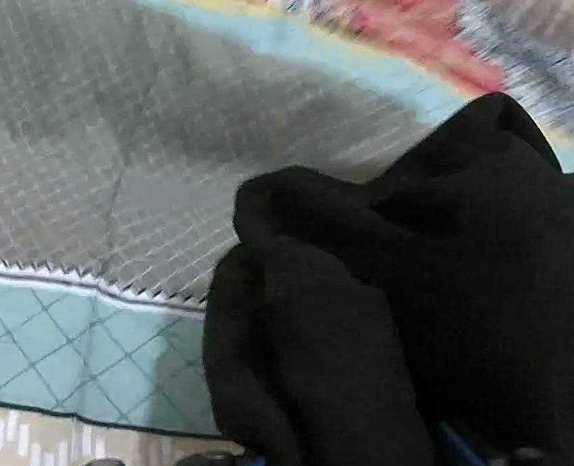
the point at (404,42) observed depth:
0.553 meters
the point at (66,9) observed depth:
0.337 meters
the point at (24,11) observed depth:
0.329 meters
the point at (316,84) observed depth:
0.393 meters
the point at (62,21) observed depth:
0.336 meters
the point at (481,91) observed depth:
0.548 meters
